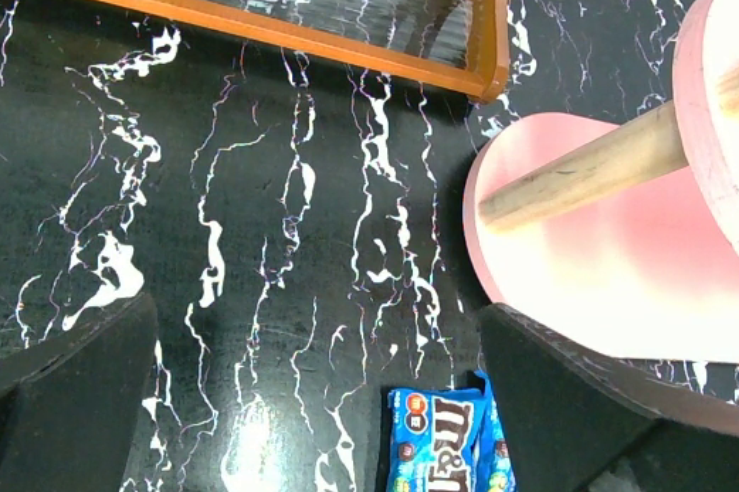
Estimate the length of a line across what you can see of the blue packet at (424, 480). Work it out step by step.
Real size: about 5.1 cm
Edges: (389, 478), (474, 485)
Size in pixels = sqrt((474 - 389)^2 + (485 - 478)^2) = 85 px
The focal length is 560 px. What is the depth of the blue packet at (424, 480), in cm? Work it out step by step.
Depth = focal length * real size / size in pixels = 560 * 5.1 / 85 = 33.6 cm
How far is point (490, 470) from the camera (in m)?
0.333
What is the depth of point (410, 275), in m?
0.370
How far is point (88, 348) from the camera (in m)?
0.101
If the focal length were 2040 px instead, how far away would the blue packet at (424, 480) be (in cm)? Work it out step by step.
Depth = focal length * real size / size in pixels = 2040 * 5.1 / 85 = 122.4 cm
